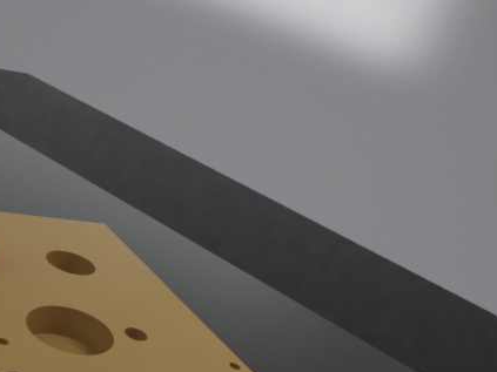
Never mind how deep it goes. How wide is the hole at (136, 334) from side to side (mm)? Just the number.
14
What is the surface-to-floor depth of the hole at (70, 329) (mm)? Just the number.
19
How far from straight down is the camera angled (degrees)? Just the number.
78
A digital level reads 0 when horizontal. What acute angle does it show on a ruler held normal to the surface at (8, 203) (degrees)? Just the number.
90
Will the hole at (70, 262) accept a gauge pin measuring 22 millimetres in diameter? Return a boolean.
true
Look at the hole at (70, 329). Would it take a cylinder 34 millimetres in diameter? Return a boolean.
true
